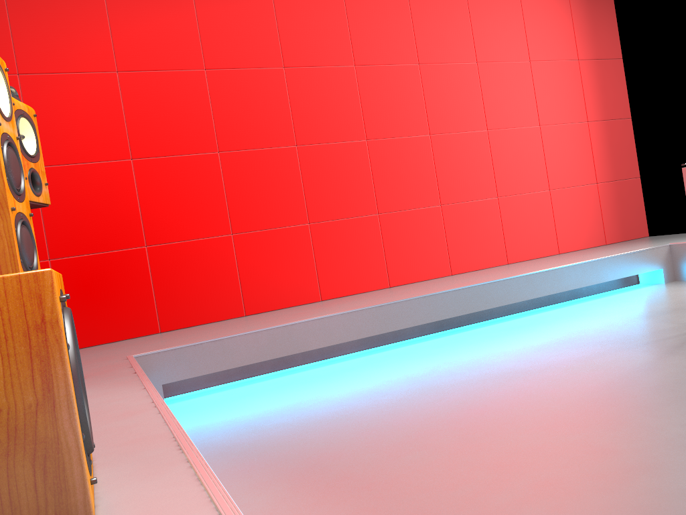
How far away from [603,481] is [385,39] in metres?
3.43

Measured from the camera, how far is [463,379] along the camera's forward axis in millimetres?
2270

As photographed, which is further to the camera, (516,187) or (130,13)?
(516,187)

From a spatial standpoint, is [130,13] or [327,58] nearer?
[130,13]

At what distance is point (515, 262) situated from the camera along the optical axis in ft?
14.5

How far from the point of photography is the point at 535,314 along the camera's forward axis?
3.51 meters

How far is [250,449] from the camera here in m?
1.84

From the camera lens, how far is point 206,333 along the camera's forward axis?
118 inches

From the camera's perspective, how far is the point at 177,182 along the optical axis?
11.4 ft

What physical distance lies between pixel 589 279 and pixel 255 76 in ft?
7.90

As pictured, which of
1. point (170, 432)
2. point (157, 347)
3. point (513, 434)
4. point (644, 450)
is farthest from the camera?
point (157, 347)

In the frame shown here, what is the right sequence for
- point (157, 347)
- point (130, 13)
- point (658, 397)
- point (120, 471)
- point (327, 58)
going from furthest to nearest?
point (327, 58), point (130, 13), point (157, 347), point (658, 397), point (120, 471)

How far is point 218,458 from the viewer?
1.80m

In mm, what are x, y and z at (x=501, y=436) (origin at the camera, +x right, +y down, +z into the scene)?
(430, 484, 1612)

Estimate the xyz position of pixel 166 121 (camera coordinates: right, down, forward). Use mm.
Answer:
(-1026, -789, 3454)

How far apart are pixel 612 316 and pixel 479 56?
2240 millimetres

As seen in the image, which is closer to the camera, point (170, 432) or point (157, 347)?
point (170, 432)

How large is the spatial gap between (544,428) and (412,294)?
1703 millimetres

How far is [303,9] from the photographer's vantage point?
383cm

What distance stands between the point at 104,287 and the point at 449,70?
9.02 feet

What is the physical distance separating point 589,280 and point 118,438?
311 cm

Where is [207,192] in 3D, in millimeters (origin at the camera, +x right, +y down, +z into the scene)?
(-806, -388, 3531)

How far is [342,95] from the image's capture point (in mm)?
3913
